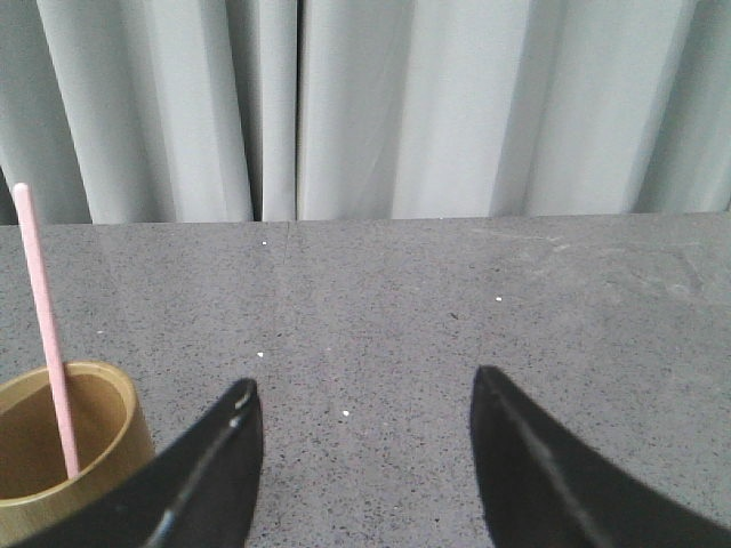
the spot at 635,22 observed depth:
58.7 cm
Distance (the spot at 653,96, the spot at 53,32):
62.3 cm
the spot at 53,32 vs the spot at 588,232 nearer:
the spot at 53,32
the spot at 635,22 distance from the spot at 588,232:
22.5 cm
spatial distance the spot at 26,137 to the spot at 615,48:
64.7 cm
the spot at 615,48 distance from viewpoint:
60.5 cm
